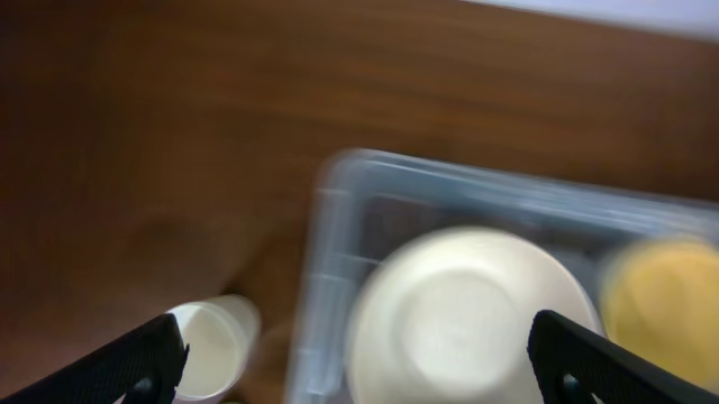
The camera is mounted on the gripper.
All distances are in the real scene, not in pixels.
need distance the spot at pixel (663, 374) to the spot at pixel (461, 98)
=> That's roughly 35.1 cm.
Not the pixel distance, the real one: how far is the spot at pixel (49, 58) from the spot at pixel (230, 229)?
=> About 27.8 cm apart.
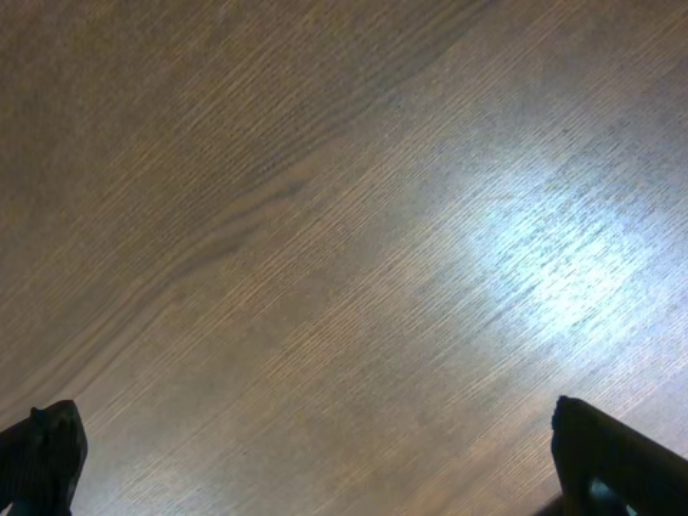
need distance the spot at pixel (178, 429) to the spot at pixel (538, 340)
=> That's roughly 24.8 cm.
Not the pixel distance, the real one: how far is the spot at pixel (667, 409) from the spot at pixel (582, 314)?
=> About 11.4 cm apart.
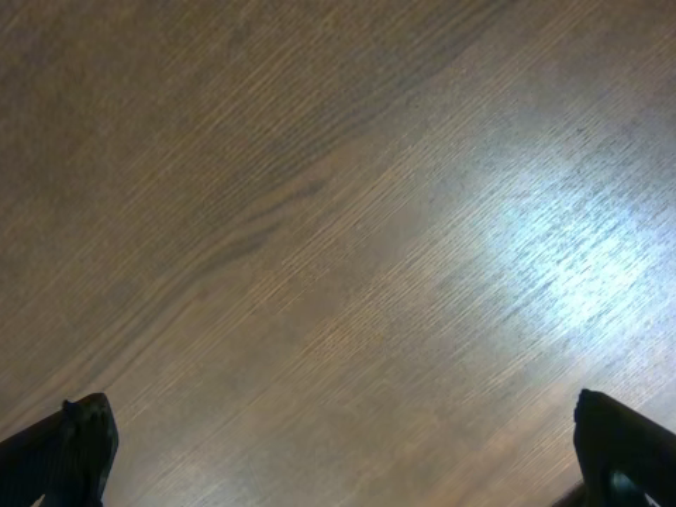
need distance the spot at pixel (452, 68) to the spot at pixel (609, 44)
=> That's roughly 9.8 cm.
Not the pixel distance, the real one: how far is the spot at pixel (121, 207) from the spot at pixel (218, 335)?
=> About 9.7 cm apart.
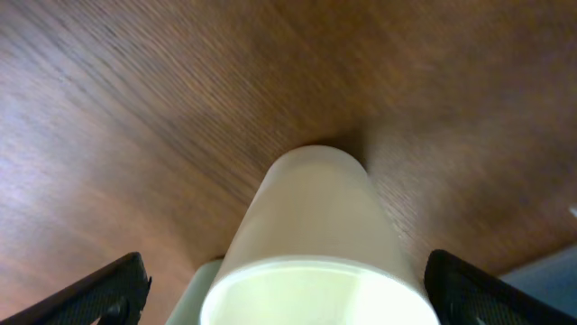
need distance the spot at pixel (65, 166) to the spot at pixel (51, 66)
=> That's roughly 6.2 cm.
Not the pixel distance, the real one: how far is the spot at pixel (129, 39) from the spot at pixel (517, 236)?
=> About 23.4 cm apart.
